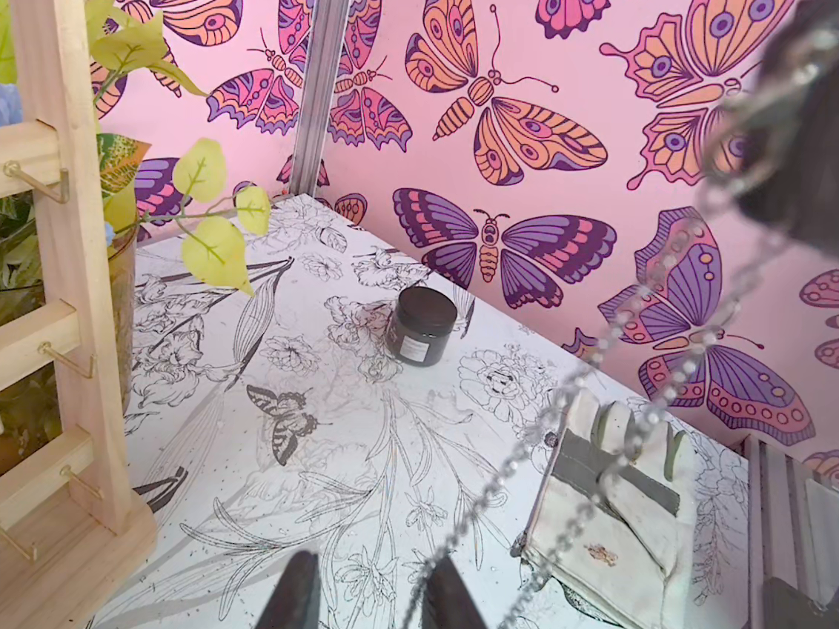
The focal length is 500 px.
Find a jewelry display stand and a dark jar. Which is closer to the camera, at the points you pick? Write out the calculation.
Jewelry display stand: at (39, 586), depth ~ 30.8 cm
Dark jar: at (425, 314), depth ~ 55.8 cm
Comparison: 30.8 < 55.8
Closer: jewelry display stand
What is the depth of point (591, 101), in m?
0.596
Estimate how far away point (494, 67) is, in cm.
64.7
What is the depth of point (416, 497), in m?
0.442
